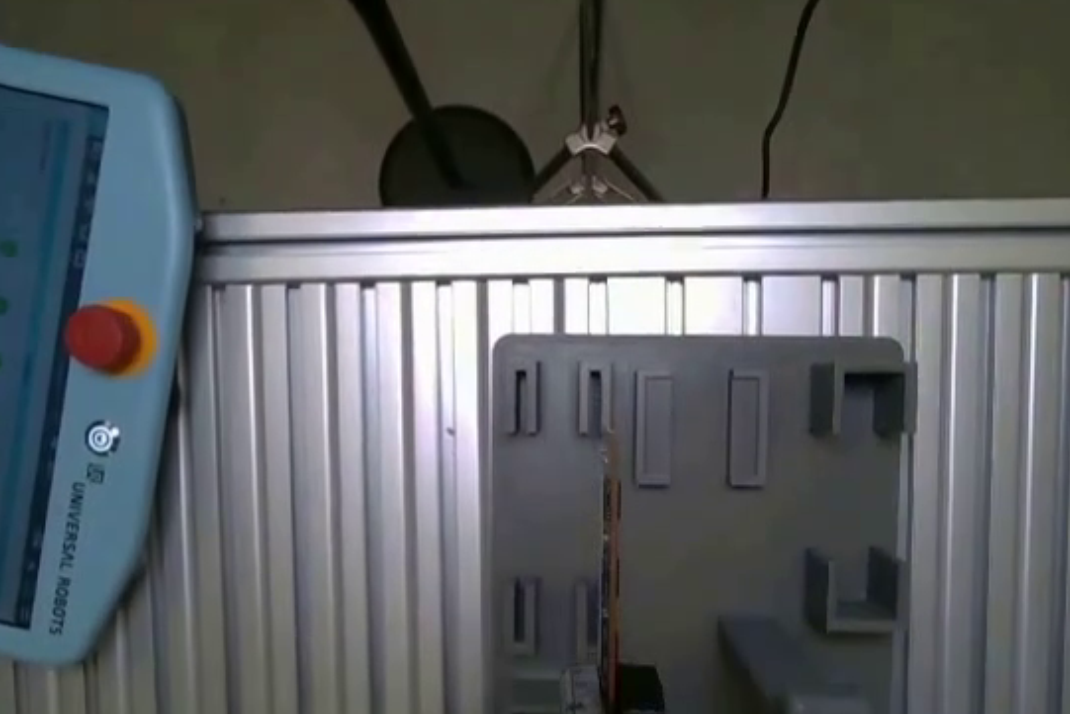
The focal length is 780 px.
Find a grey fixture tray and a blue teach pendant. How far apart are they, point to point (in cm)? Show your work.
Grey fixture tray: pixel (742, 546), depth ≈ 39.9 cm
Blue teach pendant: pixel (10, 368), depth ≈ 38.1 cm
Difference in the image plane ≈ 37.4 cm
Depth difference = 39.9 − 38.1 = 1.8 cm
Straight-line distance = √(difference in the image plane² + depth difference²) = √(37.4² + 1.8²) = 37.4 cm
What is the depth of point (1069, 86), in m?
1.213
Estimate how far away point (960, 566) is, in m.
0.402
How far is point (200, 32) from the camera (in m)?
1.267
